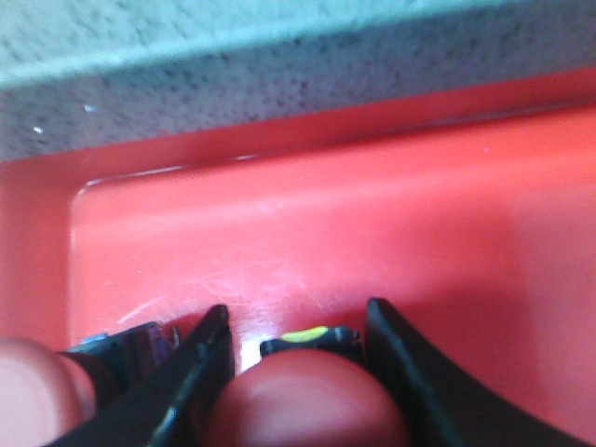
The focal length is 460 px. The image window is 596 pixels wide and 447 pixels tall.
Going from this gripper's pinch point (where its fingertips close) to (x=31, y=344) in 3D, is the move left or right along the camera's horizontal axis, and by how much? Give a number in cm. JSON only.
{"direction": "left", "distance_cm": 6.1}

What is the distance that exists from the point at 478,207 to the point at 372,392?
0.108 metres

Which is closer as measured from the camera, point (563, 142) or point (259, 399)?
point (259, 399)

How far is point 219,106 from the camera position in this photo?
130 millimetres

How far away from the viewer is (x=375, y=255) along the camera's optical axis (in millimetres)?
171

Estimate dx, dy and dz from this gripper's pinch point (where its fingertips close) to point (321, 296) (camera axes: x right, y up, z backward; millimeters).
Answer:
(7, 1, -53)

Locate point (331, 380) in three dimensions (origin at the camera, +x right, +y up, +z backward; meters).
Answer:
(0.007, -0.030, -0.084)

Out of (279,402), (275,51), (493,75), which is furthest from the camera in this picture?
(493,75)

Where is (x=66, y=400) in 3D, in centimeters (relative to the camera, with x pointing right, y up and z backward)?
(-5.0, -4.1, -10.0)

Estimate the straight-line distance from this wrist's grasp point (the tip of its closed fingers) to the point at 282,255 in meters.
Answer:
0.061

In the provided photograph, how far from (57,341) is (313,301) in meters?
0.099

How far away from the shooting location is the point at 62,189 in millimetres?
189

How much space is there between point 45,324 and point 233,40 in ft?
0.445

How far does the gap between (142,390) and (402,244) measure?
11.6cm

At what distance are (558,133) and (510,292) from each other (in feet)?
0.207

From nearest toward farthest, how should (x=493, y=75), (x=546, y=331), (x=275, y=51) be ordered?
(x=275, y=51)
(x=493, y=75)
(x=546, y=331)

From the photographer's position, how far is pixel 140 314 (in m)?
0.176

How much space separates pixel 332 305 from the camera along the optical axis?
16.8cm

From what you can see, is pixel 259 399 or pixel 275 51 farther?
pixel 275 51

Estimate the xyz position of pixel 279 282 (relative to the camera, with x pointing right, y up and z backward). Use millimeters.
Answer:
(-6, -26, -173)

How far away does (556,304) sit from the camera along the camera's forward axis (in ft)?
0.523

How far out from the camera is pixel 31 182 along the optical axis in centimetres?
17.8

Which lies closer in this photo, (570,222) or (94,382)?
(94,382)

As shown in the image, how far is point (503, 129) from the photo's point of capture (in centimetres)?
17.5

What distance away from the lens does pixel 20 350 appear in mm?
101

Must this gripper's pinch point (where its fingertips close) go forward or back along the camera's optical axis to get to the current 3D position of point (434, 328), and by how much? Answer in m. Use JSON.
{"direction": "forward", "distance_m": 0.046}

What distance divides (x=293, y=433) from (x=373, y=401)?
0.015m
